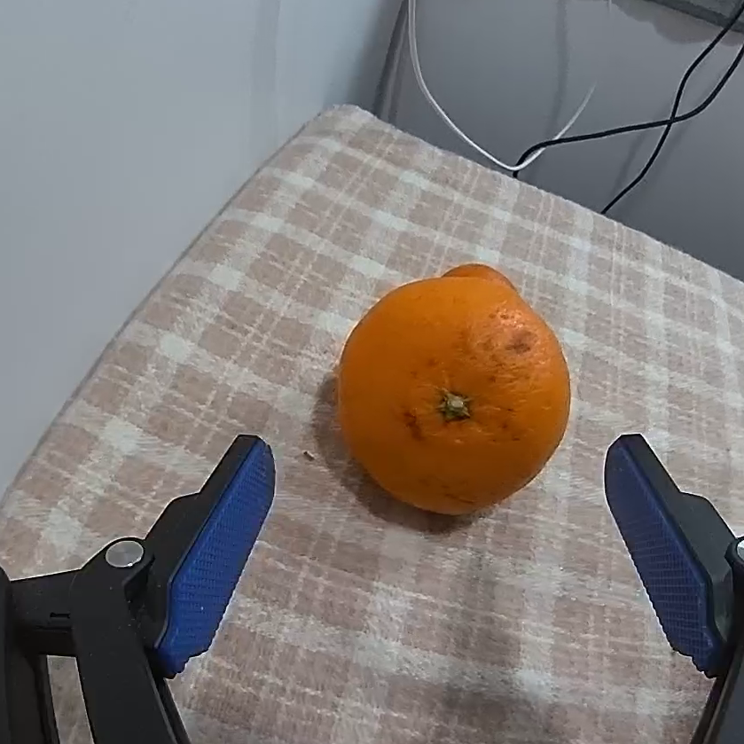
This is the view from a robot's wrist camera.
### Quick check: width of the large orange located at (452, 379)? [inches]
2.7

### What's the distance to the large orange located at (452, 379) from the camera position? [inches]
5.7

